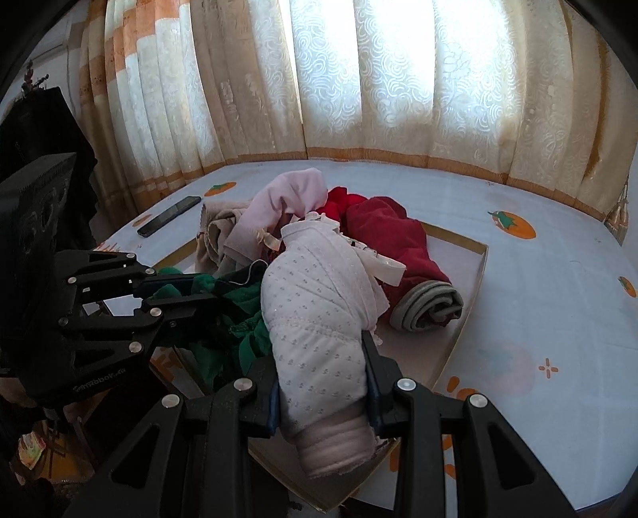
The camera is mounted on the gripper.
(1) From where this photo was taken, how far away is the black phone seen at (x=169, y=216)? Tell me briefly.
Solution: It's about 44.5 cm away.
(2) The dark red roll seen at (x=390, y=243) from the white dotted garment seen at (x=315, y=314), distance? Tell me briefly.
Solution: Looks like 12.2 cm.
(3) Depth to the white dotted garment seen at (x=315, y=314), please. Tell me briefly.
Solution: The camera is 9.6 cm from the white dotted garment seen at (x=315, y=314).
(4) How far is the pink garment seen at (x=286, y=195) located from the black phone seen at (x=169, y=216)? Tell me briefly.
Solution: Best guess: 38.0 cm.
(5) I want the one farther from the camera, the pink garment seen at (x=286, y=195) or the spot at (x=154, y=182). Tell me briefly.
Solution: The spot at (x=154, y=182), it's more distant.
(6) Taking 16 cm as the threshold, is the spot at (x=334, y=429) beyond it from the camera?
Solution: No
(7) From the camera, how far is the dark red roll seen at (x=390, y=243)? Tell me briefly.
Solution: Maybe 19.4 cm.
